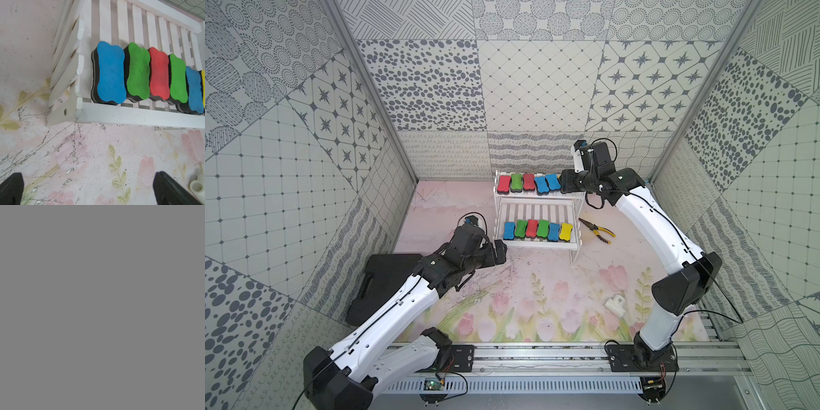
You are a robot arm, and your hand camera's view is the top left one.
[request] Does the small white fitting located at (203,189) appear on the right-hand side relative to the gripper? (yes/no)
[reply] Yes.
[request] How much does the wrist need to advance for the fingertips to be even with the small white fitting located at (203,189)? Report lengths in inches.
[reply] About 6.2 inches.
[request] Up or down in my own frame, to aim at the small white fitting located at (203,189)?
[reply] Down.
